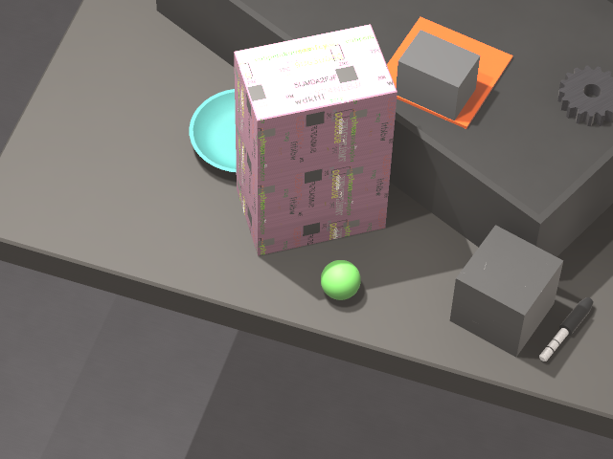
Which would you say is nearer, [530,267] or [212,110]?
[530,267]

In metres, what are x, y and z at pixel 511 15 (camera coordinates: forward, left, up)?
(1.565, -0.163, 0.170)

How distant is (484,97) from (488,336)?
8.58 inches

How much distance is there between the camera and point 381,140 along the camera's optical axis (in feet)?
4.45

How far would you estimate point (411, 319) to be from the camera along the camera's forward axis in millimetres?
1401

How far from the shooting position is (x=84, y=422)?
2.39 metres

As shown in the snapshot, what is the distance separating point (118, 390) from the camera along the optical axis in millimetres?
2419

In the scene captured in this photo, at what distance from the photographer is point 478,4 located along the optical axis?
5.155 ft

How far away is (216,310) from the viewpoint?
1415 millimetres

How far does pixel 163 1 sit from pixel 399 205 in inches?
10.18

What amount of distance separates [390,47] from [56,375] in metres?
1.01

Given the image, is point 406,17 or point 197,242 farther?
point 406,17

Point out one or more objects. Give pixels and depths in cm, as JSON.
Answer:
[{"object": "ball", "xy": [340, 279], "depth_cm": 138.8}, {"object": "plug", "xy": [568, 326], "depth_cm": 138.8}]

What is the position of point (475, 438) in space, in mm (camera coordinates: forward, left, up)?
(2389, -205, -254)

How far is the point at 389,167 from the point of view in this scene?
1.39 metres

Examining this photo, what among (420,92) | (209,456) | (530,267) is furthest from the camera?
(209,456)

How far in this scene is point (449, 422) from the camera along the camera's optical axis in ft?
7.88

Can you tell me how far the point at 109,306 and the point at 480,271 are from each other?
1190 millimetres
